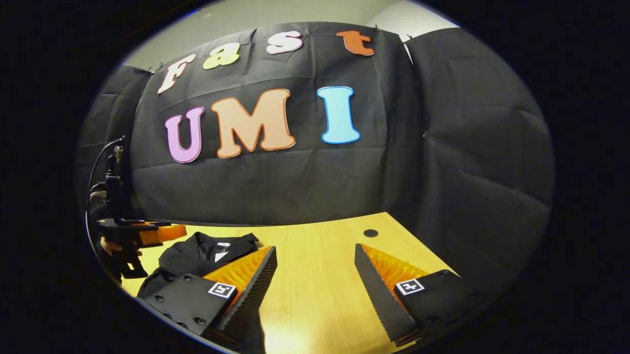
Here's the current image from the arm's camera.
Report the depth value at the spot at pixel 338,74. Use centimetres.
64.1
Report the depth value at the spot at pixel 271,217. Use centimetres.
71.3
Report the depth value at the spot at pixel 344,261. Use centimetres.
40.9
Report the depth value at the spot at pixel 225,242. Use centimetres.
50.9
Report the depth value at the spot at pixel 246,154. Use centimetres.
66.6
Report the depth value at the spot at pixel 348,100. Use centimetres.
66.0
